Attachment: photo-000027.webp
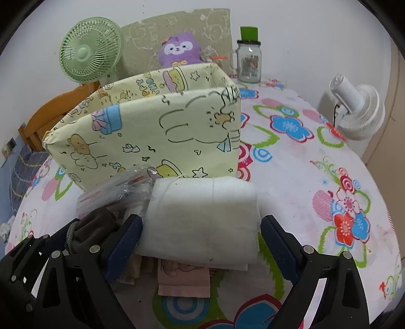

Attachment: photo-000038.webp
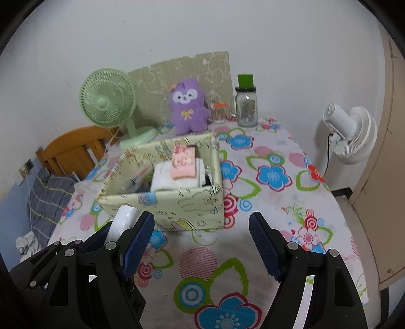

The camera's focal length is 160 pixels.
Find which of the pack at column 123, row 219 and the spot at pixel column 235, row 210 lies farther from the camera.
The more distant is the spot at pixel column 235, row 210.
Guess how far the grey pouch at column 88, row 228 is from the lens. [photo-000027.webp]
9.7 centimeters or so.
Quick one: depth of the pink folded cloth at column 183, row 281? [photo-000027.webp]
The pink folded cloth at column 183, row 281 sits about 9.5 centimeters away.
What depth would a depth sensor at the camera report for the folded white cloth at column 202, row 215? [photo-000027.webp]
10.5 centimeters, roughly.
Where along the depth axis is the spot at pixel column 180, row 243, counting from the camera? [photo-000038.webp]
Roughly 23.7 centimeters.
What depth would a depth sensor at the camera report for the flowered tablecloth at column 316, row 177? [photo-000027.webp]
Close to 15.0 centimeters.
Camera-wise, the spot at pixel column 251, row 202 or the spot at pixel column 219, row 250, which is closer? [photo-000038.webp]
That would be the spot at pixel column 219, row 250.
